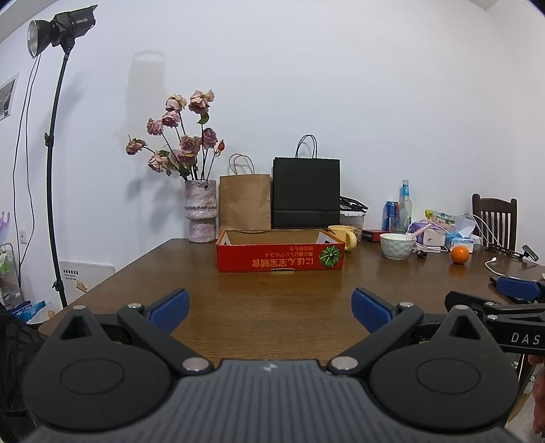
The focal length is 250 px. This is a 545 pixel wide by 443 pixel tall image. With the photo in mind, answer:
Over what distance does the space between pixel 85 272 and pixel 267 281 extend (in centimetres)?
111.2

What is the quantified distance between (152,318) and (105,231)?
1227mm

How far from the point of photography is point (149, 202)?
3.426 ft

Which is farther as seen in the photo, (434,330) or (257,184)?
(257,184)

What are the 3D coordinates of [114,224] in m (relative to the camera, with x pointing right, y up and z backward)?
(-0.750, 0.015, -1.053)

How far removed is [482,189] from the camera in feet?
3.418

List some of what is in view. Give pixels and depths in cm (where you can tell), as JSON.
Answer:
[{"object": "orange", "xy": [460, 255], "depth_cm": 62.9}, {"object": "yellow mug", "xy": [344, 237]}, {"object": "brown paper bag", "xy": [244, 201], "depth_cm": 98.8}, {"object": "black paper bag", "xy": [306, 193], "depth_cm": 94.2}, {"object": "wooden table", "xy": [273, 300], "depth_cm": 47.0}, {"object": "light stand", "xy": [49, 164]}]

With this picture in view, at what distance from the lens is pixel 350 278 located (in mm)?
576

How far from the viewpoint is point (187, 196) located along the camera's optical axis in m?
0.931

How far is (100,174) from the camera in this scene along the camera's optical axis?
1014 millimetres

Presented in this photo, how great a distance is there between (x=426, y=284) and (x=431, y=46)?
4.291 ft

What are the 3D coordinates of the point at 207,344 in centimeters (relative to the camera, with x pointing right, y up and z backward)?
(-8.9, -16.3, -31.9)

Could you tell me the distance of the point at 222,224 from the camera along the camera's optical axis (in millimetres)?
1010

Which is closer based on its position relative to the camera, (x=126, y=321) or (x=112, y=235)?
(x=126, y=321)

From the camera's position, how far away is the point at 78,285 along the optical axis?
1.083 m

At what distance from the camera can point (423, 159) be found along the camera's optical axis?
1025 millimetres

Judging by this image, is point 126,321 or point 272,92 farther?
point 272,92

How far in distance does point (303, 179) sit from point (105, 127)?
982 millimetres
